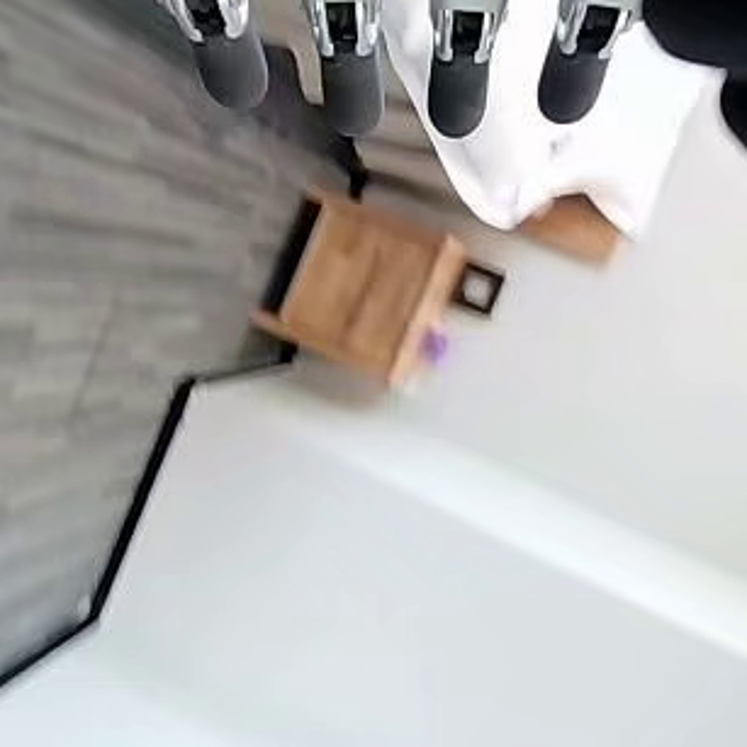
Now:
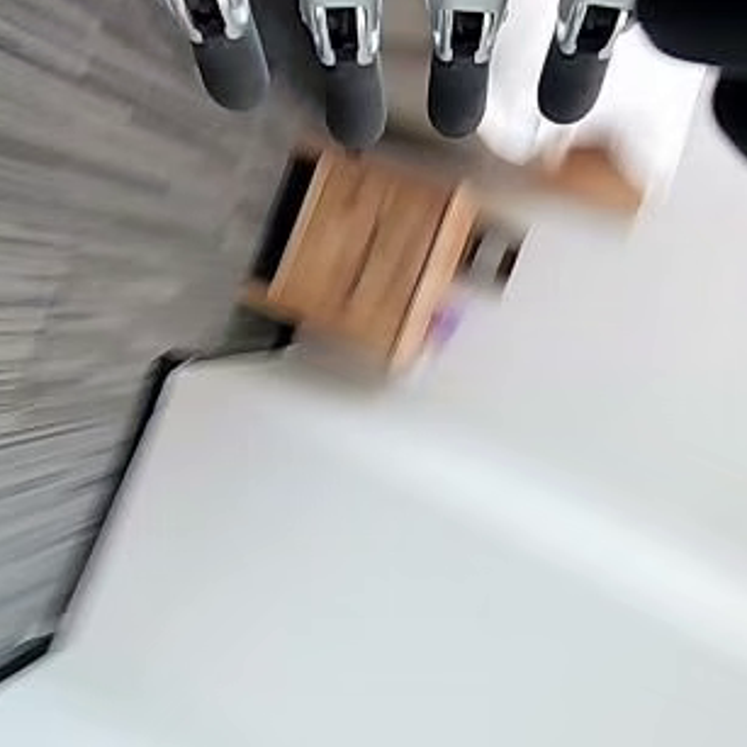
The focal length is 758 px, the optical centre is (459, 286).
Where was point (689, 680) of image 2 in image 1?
[633, 668]
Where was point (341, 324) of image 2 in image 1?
[343, 349]
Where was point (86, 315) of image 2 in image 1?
[125, 350]
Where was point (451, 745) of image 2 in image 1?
[430, 719]
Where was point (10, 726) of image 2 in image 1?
[56, 695]
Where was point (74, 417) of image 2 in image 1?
[112, 434]
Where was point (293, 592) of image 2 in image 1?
[297, 586]
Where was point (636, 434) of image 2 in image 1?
[605, 448]
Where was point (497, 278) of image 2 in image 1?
[485, 310]
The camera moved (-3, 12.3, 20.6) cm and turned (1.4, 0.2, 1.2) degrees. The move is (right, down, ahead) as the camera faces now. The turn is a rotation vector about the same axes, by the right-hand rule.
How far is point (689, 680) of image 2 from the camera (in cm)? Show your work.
Same point in image 1: (633, 668)
Lens distortion: small
Corrected for the turn = (633, 668) rotated by (-1.4, -0.2, -1.2) degrees = (641, 687)
Parallax in x = 641 − 689 = -48 px
Pixels from centre = 641 − 459 = 182 px
Depth = (focal length × move right − pixels from centre × move ahead) ÷ parallax = (758 × (-3) − 182 × 20.6) ÷ (-48) = (-2274 − 3749.2) ÷ (-48) = -6023.2 ÷ (-48) = 125.5 cm
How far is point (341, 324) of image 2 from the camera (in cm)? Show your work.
Same point in image 1: (343, 349)
Lens distortion: small
Corrected for the turn = (343, 349) rotated by (-1.4, -0.2, -1.2) degrees = (342, 370)
Parallax in y = 370 − 324 = 46 px
Pixels from centre = 370 − 286 = 84 px
Depth = (focal length × move down − pixels from centre × move ahead) ÷ parallax = (758 × 12.3 − 84 × 20.6) ÷ 46 = (9323.4 − 1730.4) ÷ 46 = 7593 ÷ 46 = 165.1 cm
